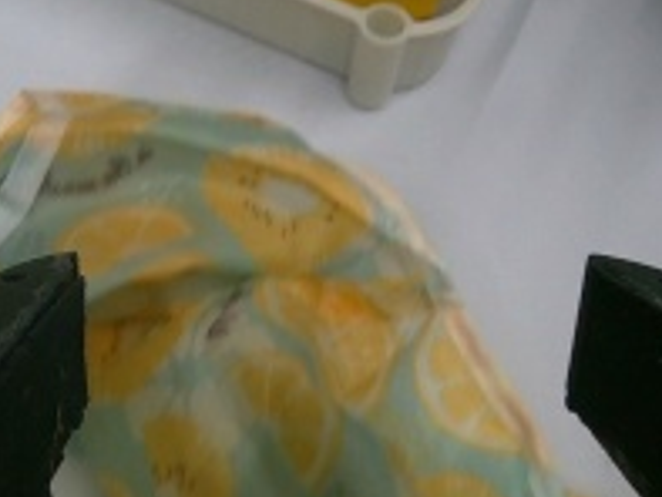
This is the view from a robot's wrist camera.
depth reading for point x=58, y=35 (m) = 0.26
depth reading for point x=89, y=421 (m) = 0.18
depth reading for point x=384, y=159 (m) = 0.26
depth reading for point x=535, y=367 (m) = 0.23
